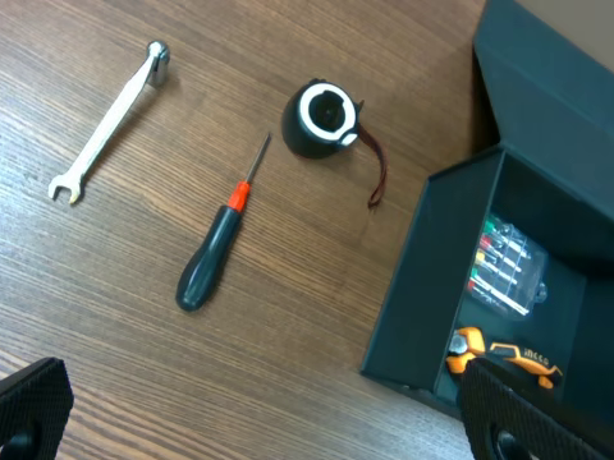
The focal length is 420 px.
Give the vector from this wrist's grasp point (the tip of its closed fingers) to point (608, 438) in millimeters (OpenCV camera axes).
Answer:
(54, -4, -31)

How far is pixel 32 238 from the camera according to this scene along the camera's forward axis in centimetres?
25.0

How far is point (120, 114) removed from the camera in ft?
0.905

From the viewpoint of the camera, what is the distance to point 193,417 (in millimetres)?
270

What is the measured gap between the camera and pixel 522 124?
348 mm

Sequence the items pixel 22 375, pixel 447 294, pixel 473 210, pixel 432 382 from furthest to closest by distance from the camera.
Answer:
pixel 473 210, pixel 447 294, pixel 432 382, pixel 22 375

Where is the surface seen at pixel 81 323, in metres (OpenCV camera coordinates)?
(-0.145, 0.060, 0.253)

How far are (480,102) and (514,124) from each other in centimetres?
9.1

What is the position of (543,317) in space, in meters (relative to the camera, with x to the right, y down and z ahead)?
(0.214, 0.080, 0.398)

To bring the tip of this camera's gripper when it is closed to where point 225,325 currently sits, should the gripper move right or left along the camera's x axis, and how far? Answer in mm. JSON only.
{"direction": "left", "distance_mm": 48}

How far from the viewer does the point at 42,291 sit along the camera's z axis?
9.74 inches

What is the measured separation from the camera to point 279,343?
301mm

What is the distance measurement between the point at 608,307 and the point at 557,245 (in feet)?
0.229

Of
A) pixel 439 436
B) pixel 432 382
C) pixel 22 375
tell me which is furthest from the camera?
pixel 439 436

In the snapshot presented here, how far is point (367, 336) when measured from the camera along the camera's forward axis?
33.0 centimetres

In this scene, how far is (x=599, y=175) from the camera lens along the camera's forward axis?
37.2 centimetres

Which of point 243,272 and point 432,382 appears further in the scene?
point 243,272

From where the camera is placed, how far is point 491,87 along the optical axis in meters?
0.365

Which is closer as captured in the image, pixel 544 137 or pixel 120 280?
pixel 120 280

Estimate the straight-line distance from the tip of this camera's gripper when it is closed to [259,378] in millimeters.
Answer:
211

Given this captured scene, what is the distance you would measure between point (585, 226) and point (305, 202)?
22.8 cm

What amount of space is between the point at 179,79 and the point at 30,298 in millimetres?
186

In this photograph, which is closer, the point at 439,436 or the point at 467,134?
the point at 439,436

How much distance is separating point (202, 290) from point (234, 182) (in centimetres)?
8.6

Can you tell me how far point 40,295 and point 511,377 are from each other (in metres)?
0.264

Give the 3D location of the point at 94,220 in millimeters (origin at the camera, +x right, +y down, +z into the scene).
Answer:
(-143, -6, 267)

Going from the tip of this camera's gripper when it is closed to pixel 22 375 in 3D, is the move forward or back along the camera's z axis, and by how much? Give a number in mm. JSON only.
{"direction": "back", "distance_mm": 19}
